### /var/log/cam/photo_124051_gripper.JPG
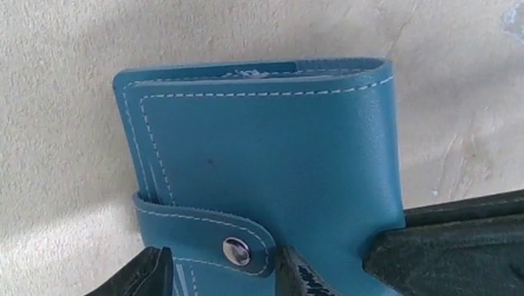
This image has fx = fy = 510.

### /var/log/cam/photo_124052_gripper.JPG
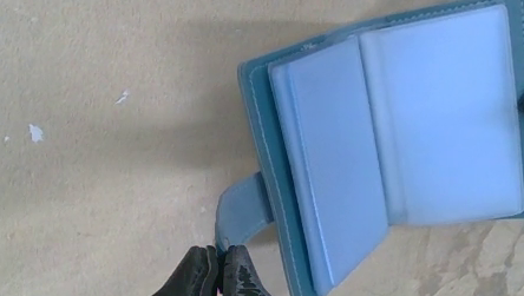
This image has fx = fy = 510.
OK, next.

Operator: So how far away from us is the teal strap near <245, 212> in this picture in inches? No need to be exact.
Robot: 7 inches
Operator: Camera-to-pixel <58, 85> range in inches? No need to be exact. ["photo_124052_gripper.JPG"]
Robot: 8 inches
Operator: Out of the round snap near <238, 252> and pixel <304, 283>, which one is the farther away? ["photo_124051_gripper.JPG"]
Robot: the round snap near <238, 252>
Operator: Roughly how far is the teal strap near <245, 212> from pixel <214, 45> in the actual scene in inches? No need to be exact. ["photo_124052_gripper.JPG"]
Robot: 3 inches
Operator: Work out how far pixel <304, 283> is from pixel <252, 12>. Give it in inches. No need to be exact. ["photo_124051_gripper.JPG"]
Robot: 4 inches
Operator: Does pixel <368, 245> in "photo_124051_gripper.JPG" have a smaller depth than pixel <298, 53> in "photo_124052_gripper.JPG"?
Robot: yes
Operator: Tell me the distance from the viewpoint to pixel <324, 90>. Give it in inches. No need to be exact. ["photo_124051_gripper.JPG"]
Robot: 5 inches
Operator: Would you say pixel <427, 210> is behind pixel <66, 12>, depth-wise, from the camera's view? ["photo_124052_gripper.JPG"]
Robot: yes
